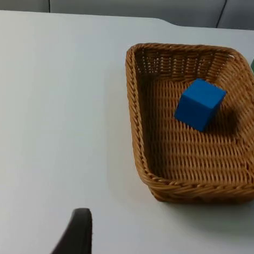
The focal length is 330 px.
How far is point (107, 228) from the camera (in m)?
0.421
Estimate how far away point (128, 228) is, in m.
0.422
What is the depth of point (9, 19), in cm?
74.0
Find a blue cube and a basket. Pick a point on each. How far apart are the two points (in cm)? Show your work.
Blue cube: at (200, 104), depth ≈ 48.7 cm
Basket: at (192, 156), depth ≈ 48.7 cm
Difference in the image plane ≈ 7.8 cm
Depth difference = 48.7 − 48.7 = 0.0 cm
Distance = √(difference in the image plane² + depth difference²) = √(7.8² + 0.0²) = 7.8 cm
